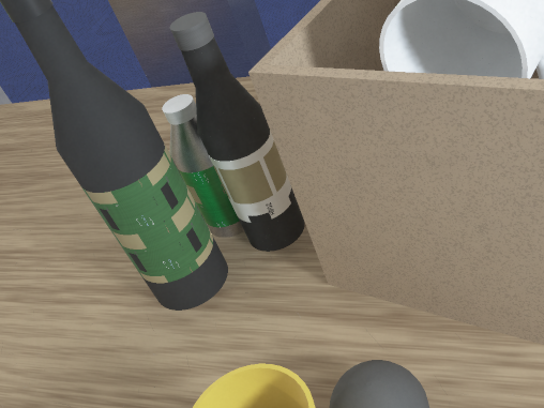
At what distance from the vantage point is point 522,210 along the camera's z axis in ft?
1.18

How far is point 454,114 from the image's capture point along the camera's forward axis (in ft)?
1.11

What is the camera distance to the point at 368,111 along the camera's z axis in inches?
14.75

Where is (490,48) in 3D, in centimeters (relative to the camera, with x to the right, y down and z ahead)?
(15.7, -11.1, 43.0)

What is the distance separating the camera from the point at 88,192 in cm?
49.8

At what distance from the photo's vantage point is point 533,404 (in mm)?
406

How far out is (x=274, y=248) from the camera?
59.9cm

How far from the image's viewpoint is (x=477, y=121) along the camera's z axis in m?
0.33

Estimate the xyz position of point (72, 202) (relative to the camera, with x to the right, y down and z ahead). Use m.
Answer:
(-0.251, -0.001, 0.783)

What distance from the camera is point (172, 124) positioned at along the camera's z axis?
57.3 cm

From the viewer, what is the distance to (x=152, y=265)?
54.0cm
